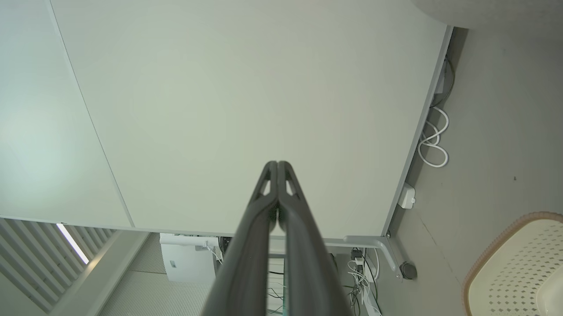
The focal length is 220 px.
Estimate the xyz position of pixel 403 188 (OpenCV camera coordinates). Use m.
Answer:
(0.514, 0.139, 0.884)

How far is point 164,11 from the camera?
1.896 ft

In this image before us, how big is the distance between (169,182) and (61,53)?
53.9 cm

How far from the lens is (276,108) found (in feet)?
2.320

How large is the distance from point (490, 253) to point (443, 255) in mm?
399

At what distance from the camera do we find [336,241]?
1000 millimetres

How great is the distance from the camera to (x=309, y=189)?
863 millimetres

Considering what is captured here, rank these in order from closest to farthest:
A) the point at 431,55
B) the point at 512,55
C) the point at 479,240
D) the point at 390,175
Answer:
the point at 512,55, the point at 479,240, the point at 431,55, the point at 390,175

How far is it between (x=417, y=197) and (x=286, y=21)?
0.794 metres

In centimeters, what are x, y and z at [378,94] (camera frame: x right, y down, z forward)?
(31.2, -19.3, 67.4)

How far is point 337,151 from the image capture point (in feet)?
2.549

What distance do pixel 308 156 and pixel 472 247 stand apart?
21.50 inches

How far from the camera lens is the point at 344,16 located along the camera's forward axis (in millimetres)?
577

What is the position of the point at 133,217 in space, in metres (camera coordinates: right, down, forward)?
(-0.672, 0.288, 0.971)

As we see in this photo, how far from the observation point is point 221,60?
2.099 feet

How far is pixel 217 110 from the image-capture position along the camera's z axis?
28.19 inches

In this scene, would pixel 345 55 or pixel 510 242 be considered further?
pixel 345 55

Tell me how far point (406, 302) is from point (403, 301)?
0.021 m

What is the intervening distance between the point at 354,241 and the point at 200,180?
0.736 meters

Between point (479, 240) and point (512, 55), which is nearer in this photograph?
point (512, 55)

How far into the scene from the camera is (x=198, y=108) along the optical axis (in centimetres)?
71.2

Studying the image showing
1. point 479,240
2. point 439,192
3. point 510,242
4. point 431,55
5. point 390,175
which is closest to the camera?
point 510,242

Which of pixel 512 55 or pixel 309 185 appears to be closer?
pixel 512 55
